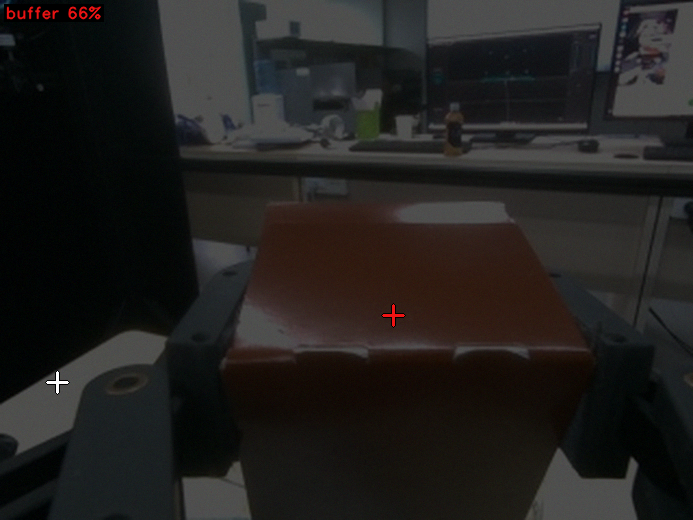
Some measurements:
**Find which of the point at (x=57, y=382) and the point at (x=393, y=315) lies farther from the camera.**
As for the point at (x=57, y=382) and the point at (x=393, y=315), the farther away is the point at (x=57, y=382).

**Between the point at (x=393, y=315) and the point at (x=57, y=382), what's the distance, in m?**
A string stretched from the point at (x=393, y=315) to the point at (x=57, y=382) would measure 0.71m.

